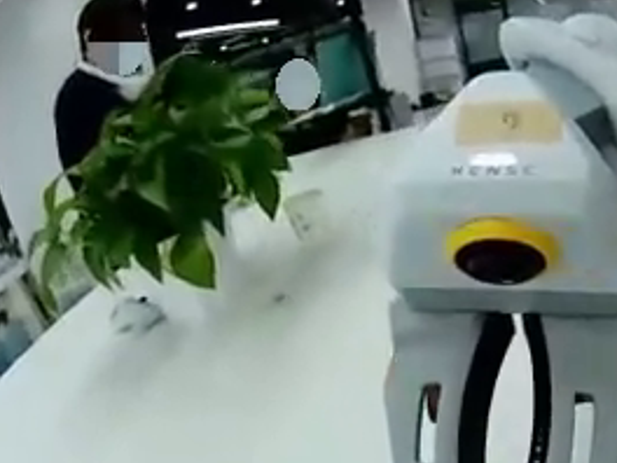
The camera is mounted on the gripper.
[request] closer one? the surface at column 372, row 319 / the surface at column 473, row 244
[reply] the surface at column 473, row 244
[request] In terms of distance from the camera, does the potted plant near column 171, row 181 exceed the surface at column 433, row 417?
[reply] yes
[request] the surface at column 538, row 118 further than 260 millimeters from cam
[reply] no
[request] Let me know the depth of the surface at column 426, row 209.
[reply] 114 millimeters
